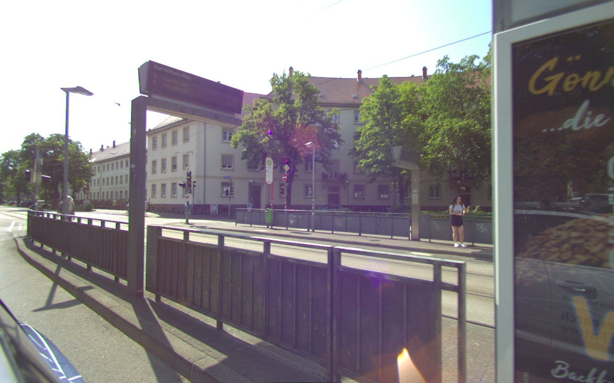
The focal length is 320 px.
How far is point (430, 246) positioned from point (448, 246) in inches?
19.4

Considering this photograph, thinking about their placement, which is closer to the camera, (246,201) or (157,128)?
(246,201)

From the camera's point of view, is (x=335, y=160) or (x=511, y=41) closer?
(x=511, y=41)

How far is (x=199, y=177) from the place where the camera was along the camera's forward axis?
34336 millimetres

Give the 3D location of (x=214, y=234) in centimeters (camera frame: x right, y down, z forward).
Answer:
(-387, 190, 1406)

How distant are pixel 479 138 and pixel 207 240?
1780cm

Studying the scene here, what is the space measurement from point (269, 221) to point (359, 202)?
79.9 ft

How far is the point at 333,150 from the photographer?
39246 millimetres

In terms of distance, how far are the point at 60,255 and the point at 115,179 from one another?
68.0 metres

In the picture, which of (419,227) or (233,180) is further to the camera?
(233,180)

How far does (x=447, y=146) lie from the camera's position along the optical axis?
77.2ft

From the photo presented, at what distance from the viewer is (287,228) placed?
16.1m

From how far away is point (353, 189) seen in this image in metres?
39.2

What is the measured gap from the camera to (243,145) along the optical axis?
36.6 metres

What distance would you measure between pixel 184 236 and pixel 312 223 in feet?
18.4

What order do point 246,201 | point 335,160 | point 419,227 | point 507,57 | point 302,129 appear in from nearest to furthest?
point 507,57 → point 419,227 → point 302,129 → point 246,201 → point 335,160

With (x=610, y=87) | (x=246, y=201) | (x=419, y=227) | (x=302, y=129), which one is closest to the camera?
(x=610, y=87)

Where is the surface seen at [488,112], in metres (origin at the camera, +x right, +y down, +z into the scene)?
(11.31, -4.64, 19.41)

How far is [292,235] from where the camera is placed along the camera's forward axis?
1295 cm

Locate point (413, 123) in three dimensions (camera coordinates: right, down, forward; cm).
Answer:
(796, -466, 2271)

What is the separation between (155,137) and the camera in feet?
134

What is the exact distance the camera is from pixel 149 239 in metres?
12.4

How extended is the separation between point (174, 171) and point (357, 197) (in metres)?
21.8
